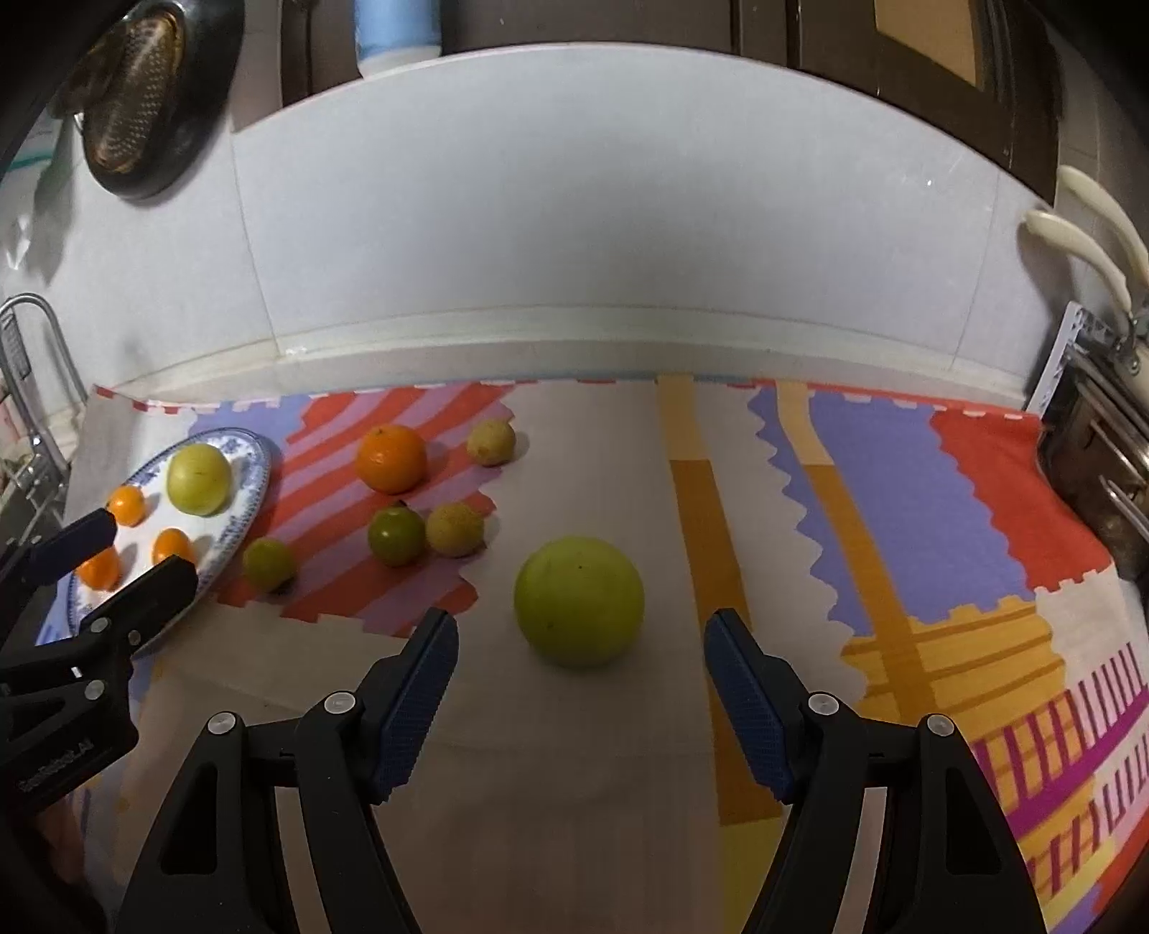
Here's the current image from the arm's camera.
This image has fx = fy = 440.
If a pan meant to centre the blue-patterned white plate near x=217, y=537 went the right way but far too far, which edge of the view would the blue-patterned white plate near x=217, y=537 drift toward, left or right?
Right.
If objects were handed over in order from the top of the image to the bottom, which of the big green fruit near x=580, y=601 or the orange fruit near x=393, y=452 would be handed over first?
The orange fruit.
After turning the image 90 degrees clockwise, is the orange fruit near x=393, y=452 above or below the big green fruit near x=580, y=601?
Above.
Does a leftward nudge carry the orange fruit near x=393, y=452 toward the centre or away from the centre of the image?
Away from the centre.
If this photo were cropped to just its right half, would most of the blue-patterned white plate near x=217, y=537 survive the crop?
No.
